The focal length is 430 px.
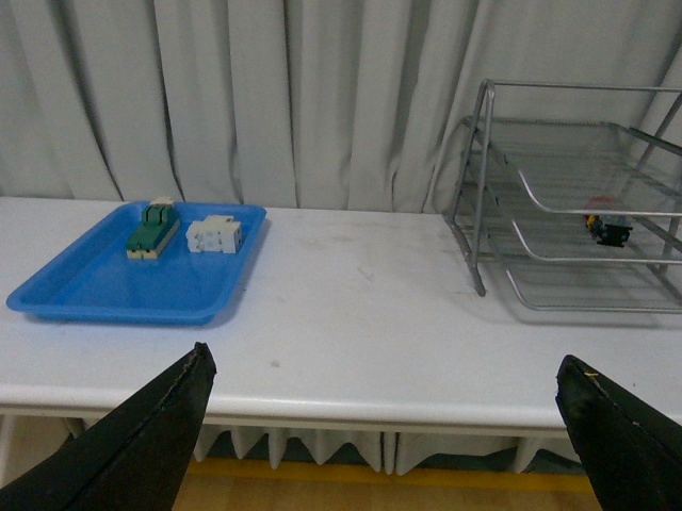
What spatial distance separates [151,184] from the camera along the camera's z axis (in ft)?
2.555

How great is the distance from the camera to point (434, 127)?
27.63 inches

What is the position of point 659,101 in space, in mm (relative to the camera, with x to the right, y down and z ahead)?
(460, -232, 610)

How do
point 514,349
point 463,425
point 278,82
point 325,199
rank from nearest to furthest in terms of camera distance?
1. point 463,425
2. point 514,349
3. point 278,82
4. point 325,199

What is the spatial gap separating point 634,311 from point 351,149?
489 mm

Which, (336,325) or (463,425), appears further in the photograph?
(336,325)

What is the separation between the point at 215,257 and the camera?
0.644 m

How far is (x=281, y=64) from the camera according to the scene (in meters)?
0.657

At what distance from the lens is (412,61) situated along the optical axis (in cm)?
66.0

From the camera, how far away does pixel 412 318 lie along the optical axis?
0.536 m

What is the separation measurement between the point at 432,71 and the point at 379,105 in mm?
93

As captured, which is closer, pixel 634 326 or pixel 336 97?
pixel 634 326

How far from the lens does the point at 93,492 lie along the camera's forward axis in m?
0.060

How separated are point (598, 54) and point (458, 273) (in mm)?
402

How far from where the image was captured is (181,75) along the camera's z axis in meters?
0.666

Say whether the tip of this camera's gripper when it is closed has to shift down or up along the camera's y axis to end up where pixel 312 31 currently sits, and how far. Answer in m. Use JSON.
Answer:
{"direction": "up", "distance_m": 0.363}

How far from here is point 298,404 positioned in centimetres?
41.5

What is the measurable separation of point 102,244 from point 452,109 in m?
0.594

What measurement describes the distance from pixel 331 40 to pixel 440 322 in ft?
1.466

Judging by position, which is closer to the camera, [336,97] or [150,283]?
[150,283]

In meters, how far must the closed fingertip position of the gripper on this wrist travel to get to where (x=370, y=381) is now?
0.359

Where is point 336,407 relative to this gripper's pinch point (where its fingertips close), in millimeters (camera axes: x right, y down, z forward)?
(-13, 120, 311)

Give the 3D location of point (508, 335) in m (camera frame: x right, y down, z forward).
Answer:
(0.203, 0.090, 0.513)

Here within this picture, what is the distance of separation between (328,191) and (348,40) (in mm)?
253

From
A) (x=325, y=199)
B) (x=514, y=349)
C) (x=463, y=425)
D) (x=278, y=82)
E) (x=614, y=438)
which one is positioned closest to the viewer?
(x=614, y=438)

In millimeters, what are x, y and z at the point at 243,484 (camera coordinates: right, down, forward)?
(-255, 585, 1106)

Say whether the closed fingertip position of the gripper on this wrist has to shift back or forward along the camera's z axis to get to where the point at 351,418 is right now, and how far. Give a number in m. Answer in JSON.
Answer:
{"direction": "forward", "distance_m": 0.310}
